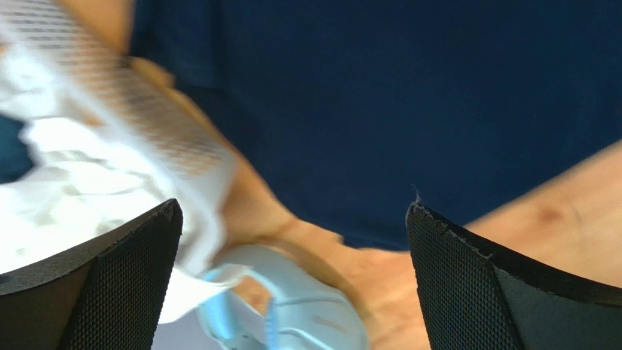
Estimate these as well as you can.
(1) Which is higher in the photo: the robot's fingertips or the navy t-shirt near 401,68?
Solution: the navy t-shirt near 401,68
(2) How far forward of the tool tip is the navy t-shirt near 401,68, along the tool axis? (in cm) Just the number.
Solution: 15.6
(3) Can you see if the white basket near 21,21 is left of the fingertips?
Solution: yes
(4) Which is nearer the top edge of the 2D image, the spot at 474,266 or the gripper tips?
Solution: the gripper tips
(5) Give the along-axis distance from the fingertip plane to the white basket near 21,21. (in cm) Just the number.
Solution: 20.0
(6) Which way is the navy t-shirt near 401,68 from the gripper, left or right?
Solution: right
